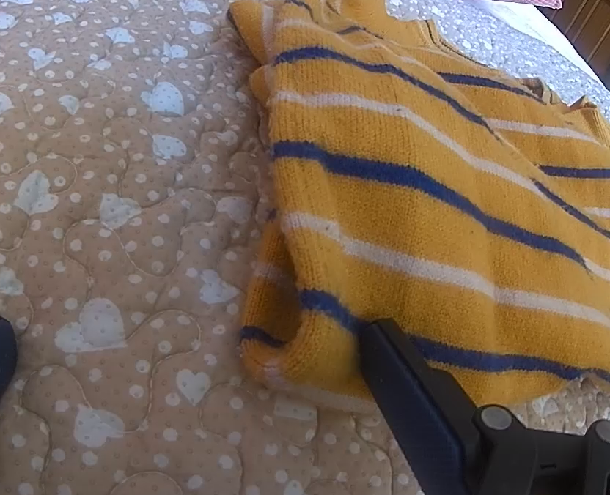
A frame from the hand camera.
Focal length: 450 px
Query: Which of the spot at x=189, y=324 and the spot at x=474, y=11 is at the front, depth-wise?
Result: The spot at x=189, y=324
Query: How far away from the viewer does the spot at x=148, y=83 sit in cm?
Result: 16.0 centimeters
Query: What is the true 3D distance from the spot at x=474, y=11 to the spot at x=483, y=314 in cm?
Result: 49.2 centimeters
